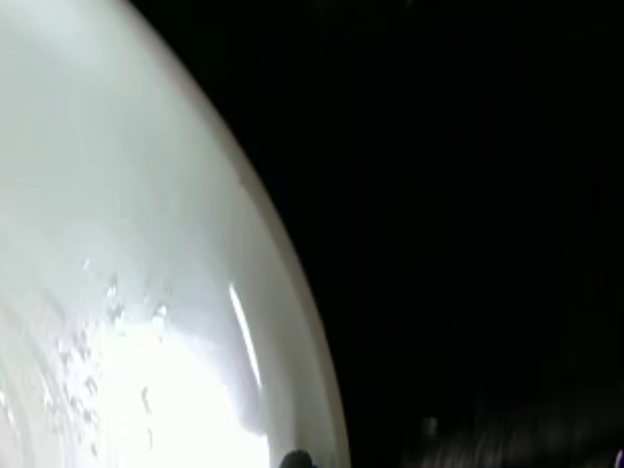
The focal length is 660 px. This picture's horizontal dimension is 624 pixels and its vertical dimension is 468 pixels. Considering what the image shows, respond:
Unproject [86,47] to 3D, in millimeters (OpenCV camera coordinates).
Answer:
(-29, -23, 84)

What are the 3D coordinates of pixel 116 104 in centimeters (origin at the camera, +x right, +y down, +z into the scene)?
(-2.5, -1.7, 8.5)

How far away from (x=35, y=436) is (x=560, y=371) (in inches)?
3.10

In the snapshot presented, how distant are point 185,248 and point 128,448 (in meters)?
0.03

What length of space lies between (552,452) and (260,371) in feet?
0.15

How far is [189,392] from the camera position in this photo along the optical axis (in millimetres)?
93

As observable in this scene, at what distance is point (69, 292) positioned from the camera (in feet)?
0.30

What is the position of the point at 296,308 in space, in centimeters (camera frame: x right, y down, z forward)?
(-0.2, 1.0, 9.0)

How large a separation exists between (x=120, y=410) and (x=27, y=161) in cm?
3.8

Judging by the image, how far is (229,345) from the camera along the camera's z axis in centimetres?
9.1

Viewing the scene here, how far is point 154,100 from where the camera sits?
8.5 cm

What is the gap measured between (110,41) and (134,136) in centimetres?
1.2

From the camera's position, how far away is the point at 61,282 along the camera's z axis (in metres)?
0.09

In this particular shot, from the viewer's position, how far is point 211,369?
0.09 m

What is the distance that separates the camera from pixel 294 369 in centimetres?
9.1

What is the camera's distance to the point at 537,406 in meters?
0.10

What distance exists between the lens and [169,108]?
85mm

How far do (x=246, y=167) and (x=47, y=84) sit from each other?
0.091 feet
